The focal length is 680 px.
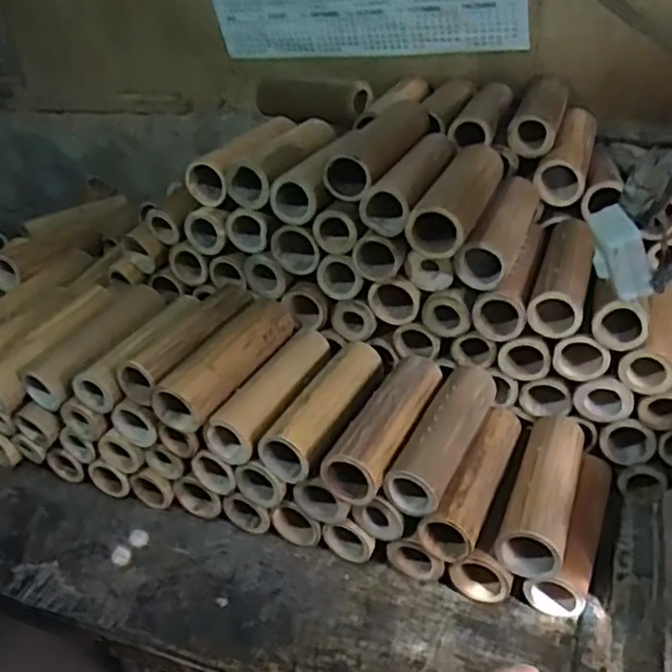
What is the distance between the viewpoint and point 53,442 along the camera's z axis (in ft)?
2.53

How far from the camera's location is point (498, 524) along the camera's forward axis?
0.63 meters

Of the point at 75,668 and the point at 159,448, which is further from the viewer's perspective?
the point at 75,668

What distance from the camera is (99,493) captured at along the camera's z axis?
2.572 ft

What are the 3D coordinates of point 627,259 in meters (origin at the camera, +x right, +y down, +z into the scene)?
(0.175, -0.046, 0.407)

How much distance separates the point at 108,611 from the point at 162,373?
0.767 ft

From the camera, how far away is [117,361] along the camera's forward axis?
2.244 feet

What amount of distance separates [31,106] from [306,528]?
0.99 metres

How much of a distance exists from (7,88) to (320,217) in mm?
859

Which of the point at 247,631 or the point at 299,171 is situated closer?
the point at 247,631

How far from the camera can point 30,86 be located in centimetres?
123.4

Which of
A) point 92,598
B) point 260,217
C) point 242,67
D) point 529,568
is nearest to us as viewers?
point 529,568

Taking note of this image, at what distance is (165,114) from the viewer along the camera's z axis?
3.691ft

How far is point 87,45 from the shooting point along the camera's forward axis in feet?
3.79

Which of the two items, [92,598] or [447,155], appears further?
[447,155]

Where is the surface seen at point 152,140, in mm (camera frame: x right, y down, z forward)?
(-304, -325, 1125)

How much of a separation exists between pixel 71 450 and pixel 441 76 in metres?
0.69

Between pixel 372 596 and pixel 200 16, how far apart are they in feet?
2.89

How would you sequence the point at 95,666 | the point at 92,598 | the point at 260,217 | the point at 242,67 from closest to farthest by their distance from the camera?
1. the point at 92,598
2. the point at 260,217
3. the point at 242,67
4. the point at 95,666

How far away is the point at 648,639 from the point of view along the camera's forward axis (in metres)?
0.57

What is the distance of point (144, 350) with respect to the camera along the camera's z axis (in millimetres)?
683

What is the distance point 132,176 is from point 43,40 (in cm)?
29.2

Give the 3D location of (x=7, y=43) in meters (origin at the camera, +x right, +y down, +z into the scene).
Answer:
(-0.582, -0.518, 1.202)
